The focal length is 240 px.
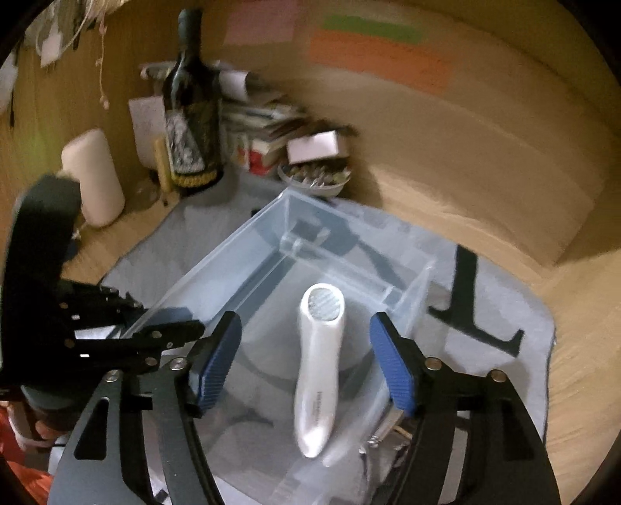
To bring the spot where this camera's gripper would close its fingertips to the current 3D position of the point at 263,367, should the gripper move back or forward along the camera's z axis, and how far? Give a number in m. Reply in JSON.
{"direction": "forward", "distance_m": 0.065}

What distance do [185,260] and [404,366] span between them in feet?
0.85

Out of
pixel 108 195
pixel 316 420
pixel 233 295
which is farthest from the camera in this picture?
pixel 108 195

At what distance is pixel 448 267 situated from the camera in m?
0.29

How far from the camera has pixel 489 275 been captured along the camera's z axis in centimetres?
28.2

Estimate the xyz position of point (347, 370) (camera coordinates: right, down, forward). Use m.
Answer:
(0.039, 0.102, 0.200)

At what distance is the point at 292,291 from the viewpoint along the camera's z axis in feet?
0.82

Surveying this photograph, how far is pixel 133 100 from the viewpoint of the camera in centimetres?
26.1

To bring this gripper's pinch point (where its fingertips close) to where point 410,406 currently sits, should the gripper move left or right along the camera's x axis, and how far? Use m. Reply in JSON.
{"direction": "right", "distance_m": 0.034}

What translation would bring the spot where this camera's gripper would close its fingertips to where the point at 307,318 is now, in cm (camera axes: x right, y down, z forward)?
(0.1, 1.3, 6.4)

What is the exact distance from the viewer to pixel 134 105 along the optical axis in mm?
267

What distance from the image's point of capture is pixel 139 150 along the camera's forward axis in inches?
13.28

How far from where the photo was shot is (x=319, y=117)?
1.128ft

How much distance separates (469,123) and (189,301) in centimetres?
39.2

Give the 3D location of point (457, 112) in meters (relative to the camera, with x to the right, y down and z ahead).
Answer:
(0.210, -0.199, 0.234)

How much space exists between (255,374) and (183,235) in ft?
0.65

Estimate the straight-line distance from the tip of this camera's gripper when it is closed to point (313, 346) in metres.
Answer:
0.06

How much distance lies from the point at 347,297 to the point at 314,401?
121 mm

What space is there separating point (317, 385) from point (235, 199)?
0.27m

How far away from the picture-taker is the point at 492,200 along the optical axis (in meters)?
0.28

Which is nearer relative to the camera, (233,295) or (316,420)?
(316,420)

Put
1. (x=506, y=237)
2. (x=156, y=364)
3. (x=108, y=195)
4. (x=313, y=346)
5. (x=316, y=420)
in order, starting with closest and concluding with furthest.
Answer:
1. (x=156, y=364)
2. (x=316, y=420)
3. (x=313, y=346)
4. (x=108, y=195)
5. (x=506, y=237)

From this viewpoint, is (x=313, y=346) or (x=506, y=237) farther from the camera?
(x=506, y=237)

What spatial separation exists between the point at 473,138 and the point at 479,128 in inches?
0.76

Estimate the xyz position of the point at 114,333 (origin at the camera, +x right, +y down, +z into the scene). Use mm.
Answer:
(-198, 79, 182)

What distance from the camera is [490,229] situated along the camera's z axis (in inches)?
12.13

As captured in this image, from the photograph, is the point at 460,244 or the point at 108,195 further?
the point at 460,244
